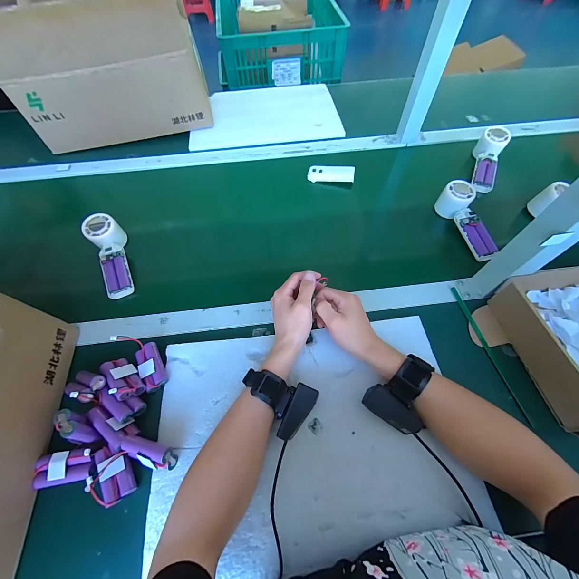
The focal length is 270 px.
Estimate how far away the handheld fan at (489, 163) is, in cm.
61.4
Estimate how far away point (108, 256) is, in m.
0.48
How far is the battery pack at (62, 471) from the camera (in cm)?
33.5
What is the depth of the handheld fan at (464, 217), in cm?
51.3
